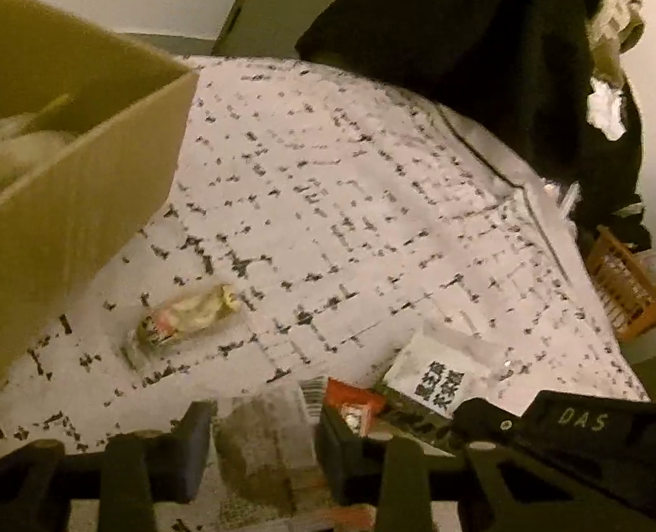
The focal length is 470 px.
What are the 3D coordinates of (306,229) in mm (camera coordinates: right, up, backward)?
(-14, 23, -300)

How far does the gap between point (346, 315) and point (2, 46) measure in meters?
0.247

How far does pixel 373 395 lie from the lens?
0.226 m

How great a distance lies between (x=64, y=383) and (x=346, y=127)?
0.331 metres

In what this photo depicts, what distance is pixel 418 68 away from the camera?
1.658ft

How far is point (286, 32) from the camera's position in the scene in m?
1.265

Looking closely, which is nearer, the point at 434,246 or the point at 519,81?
the point at 434,246

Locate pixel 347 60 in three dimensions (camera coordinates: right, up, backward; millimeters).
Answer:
(30, 262, -562)

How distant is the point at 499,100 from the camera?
1.595ft

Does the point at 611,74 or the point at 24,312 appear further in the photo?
the point at 611,74

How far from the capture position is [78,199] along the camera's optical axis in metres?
0.135

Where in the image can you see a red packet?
(353,406)

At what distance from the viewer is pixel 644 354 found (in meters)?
0.551

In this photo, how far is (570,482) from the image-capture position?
76mm

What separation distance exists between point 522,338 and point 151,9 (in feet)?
4.452

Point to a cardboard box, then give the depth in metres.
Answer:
[6, 254], 0.106 metres

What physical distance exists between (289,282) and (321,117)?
0.655ft

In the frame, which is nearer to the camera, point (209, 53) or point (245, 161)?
point (245, 161)

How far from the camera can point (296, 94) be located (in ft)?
1.340
